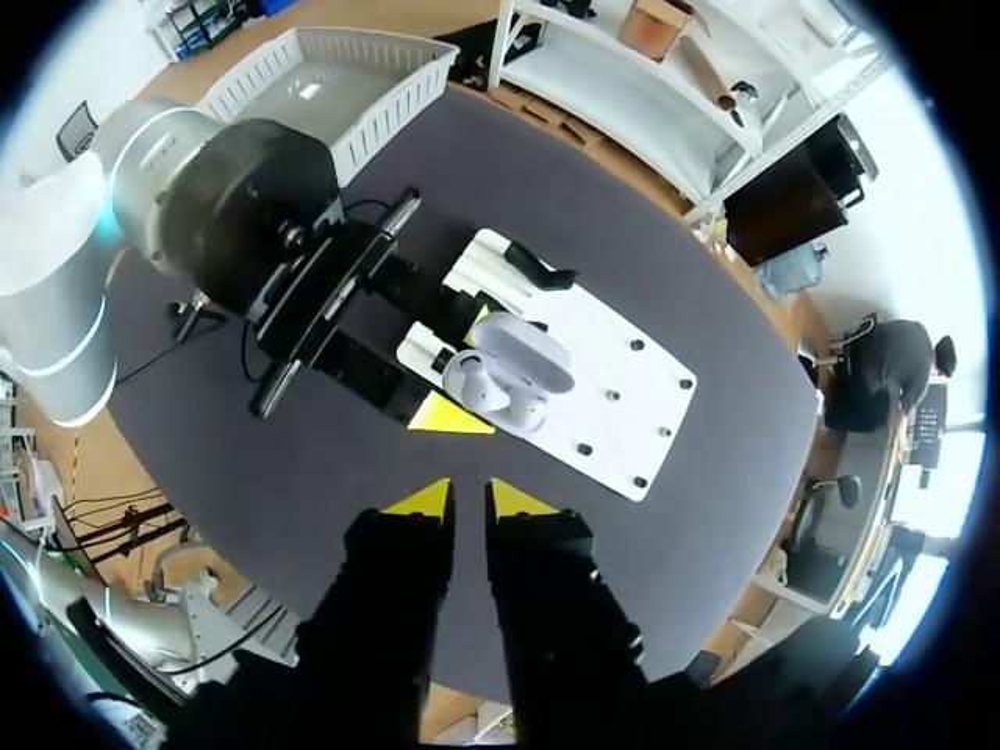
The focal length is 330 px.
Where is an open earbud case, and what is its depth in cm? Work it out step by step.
Pixel: (514, 367)
Edge pixels: (481, 416), (541, 332)
Apparent span = √((541 − 481)² + (416 − 332)²) = 103 px
Real span ≈ 4.2 cm
Distance from the camera = focal length × real span / apparent span = 330 × 4.2 / 103 = 13.5 cm
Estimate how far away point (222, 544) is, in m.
0.25
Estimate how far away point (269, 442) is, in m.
0.27
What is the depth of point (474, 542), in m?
0.29
